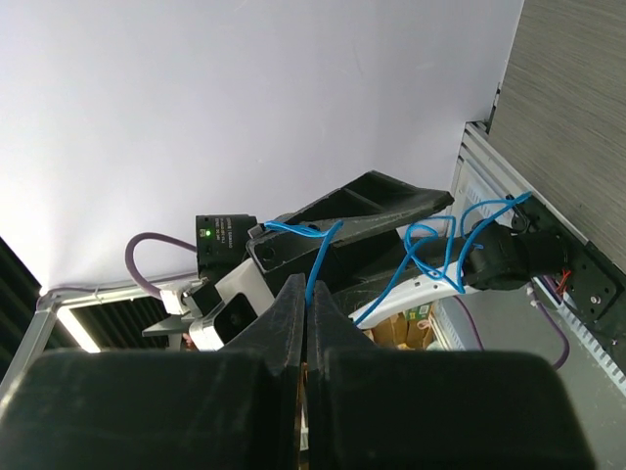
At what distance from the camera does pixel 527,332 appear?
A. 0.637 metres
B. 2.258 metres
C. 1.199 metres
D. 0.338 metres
A.
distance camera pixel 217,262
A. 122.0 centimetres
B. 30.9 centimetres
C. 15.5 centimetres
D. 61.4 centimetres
B.
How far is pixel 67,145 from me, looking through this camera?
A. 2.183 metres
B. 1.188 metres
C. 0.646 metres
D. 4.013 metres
C.
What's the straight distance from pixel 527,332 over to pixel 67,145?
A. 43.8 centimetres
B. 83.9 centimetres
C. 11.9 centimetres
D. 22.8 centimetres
B.
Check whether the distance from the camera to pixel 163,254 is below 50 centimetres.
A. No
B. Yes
A.
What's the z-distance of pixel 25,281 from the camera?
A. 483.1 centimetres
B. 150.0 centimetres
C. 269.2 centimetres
B.
